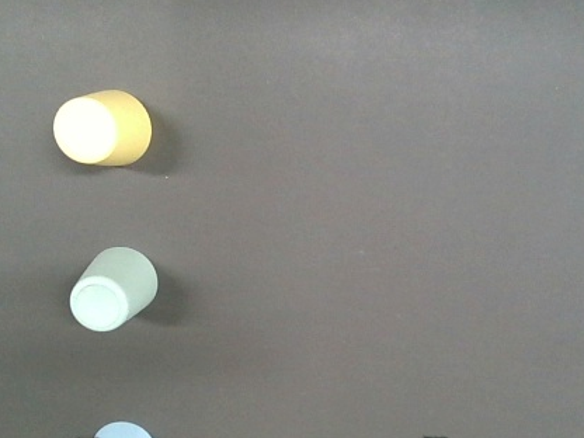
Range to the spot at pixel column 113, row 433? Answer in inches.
About 24.0 inches.
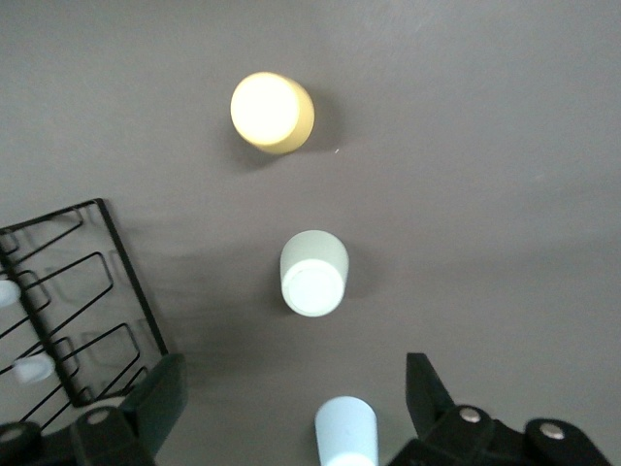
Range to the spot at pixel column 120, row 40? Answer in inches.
About 14.7 inches.
